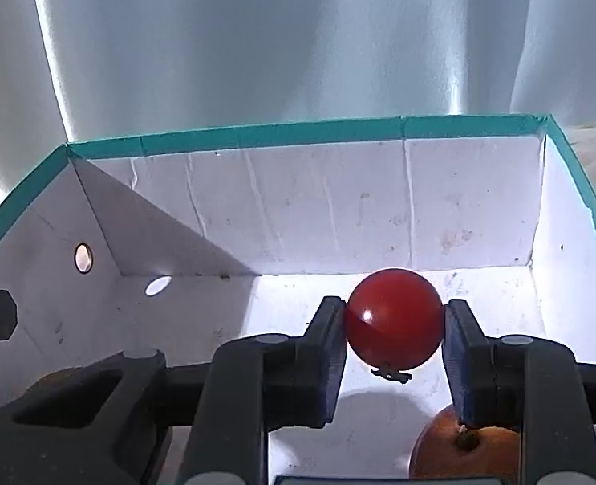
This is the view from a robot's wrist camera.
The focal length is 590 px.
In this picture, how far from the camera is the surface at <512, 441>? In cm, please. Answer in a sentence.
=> The camera sees the surface at <512, 441> at a depth of 20.8 cm.
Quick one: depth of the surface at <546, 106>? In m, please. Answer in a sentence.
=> In camera coordinates, the surface at <546, 106> has a depth of 0.431 m.
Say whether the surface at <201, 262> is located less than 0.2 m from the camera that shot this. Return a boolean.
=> false
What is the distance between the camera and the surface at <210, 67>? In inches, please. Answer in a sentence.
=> Relative to the camera, the surface at <210, 67> sits at a depth of 16.2 in.
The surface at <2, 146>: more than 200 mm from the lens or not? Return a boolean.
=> true
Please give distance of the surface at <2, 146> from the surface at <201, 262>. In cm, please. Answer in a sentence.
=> The real-world distance between the surface at <2, 146> and the surface at <201, 262> is approximately 20.9 cm.
